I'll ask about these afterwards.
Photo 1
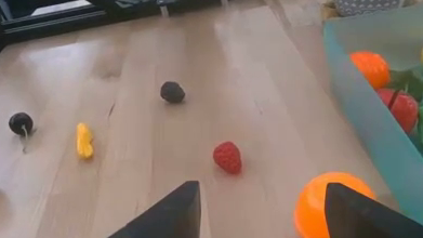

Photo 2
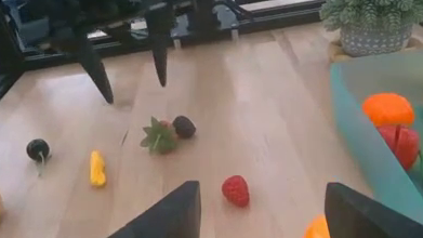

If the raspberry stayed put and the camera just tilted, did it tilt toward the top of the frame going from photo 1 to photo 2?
yes
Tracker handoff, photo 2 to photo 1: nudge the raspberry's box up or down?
up
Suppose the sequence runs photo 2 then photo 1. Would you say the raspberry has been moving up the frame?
yes
